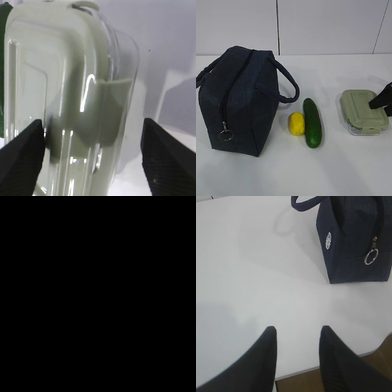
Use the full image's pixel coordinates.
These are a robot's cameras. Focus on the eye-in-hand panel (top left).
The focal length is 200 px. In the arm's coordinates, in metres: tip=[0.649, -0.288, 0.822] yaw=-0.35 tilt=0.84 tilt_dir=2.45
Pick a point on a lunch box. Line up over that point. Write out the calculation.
Lunch box: at (69, 94)
Spot straight below the gripper: (91, 132)
Gap right in the image: about 0.009 m, after correcting for the viewing angle (in raw pixels, the point is left of the landing spot)
Gap up in the image: about 0.028 m
Image right, in the arm's axes = (cos(yaw), sin(yaw)) = (cos(-0.35), sin(-0.35)) = (0.939, -0.343)
Image up, in the arm's axes = (-sin(yaw), cos(yaw)) = (0.343, 0.939)
Move = gap right * image right + gap up * image up = 0.009 * (0.939, -0.343) + 0.028 * (0.343, 0.939) = (0.018, 0.023) m
Target = tip + move = (0.649, -0.288) + (0.018, 0.023) = (0.667, -0.265) m
Distance to move = sqrt(0.018^2 + 0.023^2) = 0.029 m
Already lined up (within 0.02 m)? 0.029 >= 0.02, so no
